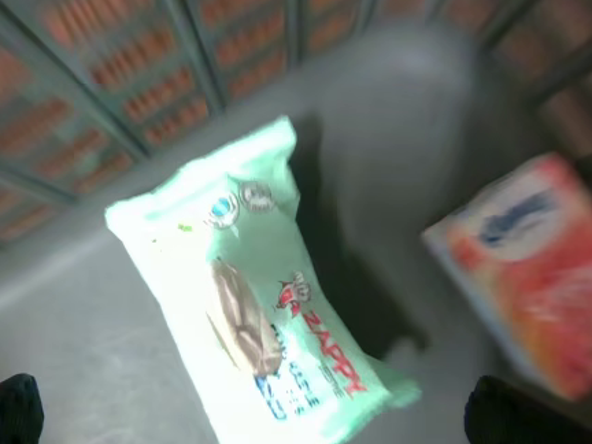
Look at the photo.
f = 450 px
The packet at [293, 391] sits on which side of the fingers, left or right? right
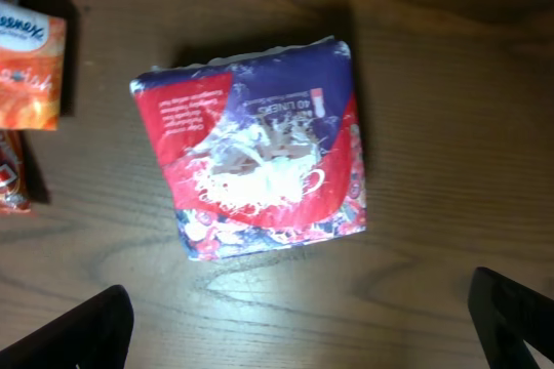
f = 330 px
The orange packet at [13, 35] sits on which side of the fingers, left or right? left
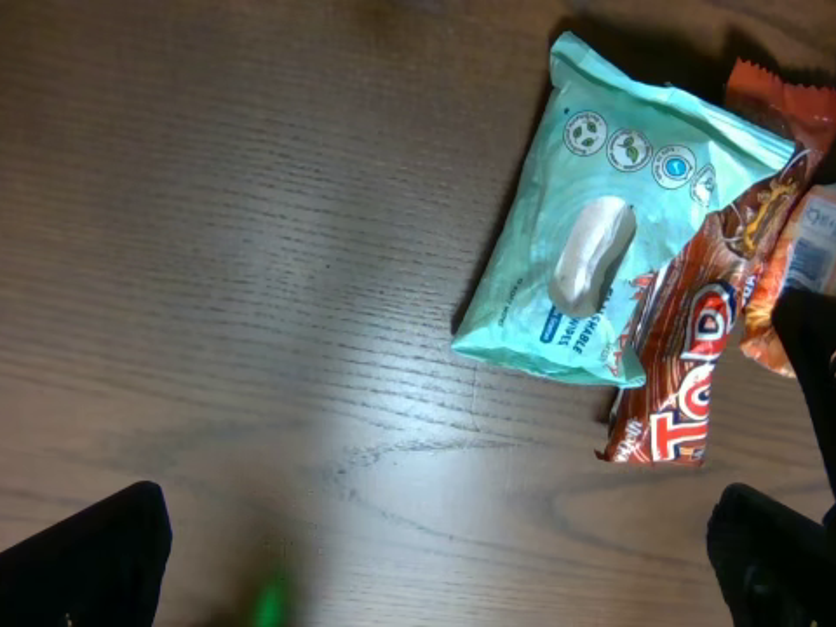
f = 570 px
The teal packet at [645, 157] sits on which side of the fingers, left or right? right
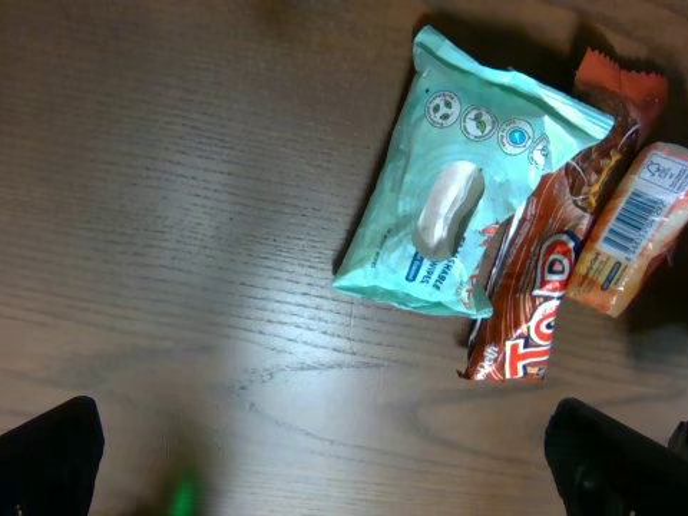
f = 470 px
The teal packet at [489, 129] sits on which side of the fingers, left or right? right
